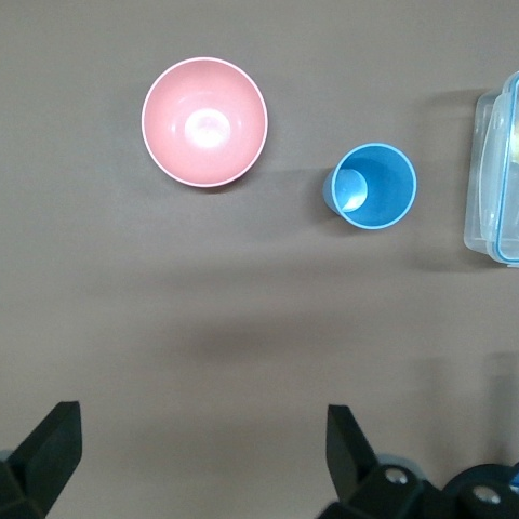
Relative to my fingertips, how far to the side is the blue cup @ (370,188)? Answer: 17.6 cm right
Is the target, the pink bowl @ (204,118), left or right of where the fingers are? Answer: left
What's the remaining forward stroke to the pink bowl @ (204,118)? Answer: ~34.6 cm
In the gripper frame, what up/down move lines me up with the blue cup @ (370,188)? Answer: 10.7 cm up
